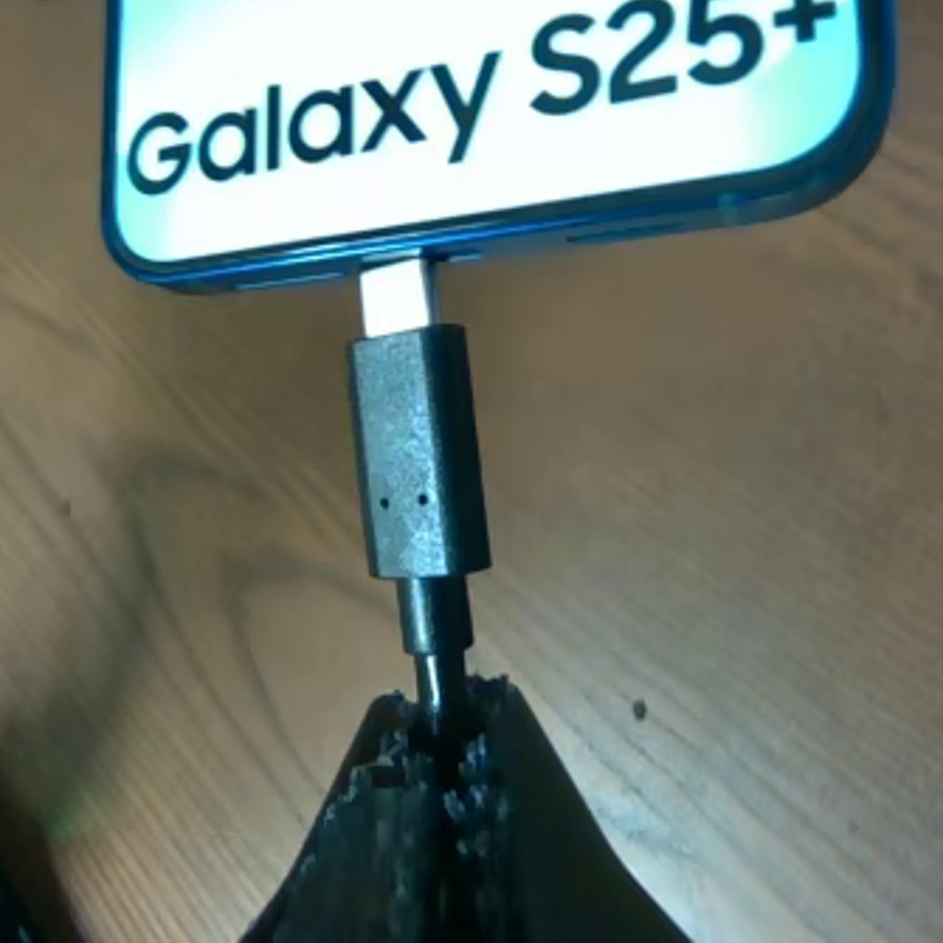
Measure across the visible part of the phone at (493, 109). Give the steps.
Actual size ≈ 7.2 cm
Edges: (108, 109), (885, 109)
Size in pixels = 885 - 108 = 777 px
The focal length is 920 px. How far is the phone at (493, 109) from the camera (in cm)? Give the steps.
Distance = focal length × actual size / size in pixels = 920 × 7.2 / 777 = 8.5 cm
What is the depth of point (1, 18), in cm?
61.7
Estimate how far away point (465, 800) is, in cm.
7.1
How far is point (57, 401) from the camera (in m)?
0.47
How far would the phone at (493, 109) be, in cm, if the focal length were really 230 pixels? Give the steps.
Distance = focal length × actual size / size in pixels = 230 × 7.2 / 777 = 2.1 cm
